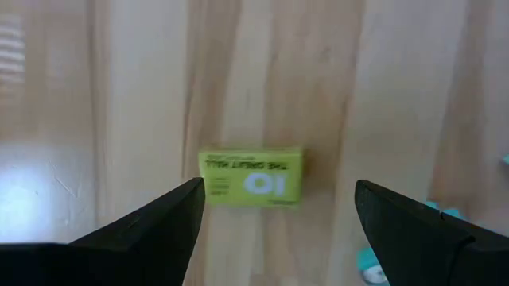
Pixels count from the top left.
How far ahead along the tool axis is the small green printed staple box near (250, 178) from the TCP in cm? About 1.4 cm along the axis.
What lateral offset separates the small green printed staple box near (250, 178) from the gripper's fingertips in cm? Roughly 1.3 cm left for the small green printed staple box near (250, 178).
